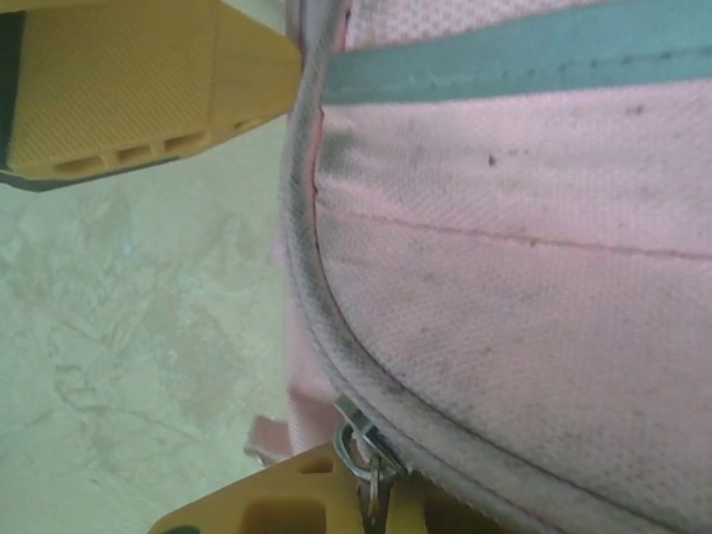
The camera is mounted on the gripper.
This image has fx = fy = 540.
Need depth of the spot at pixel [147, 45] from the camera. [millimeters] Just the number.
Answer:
114
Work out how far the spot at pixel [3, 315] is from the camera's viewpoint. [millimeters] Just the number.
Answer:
328
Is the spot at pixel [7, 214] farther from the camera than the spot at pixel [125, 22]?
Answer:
yes
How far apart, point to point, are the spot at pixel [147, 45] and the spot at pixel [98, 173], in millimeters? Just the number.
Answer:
29
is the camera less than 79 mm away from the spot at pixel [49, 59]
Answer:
no
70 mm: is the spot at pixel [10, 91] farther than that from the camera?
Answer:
yes
